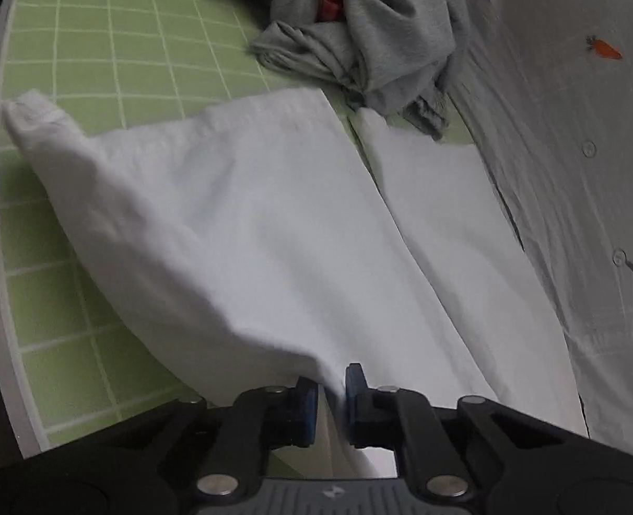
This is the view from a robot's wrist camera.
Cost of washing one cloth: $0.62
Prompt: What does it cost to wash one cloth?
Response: It costs $0.62.

Prompt: Give me the depth of the point at (160, 8). In mm, please. Digits only.
Response: 291

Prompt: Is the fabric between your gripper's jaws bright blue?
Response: No, the fabric between my gripper's jaws is white.

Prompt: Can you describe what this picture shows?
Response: My black gripper is at a piece of white fabric lying on a green checked surface, with crumpled grey cloth at the top and a grey buttoned garment on the right.

Prompt: More than 300 mm between the camera and the point at (627, 272)? Write 1 for yes and 0 for no.
Response: 1

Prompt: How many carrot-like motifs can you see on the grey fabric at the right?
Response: There is one carrot-like motif on the grey fabric.

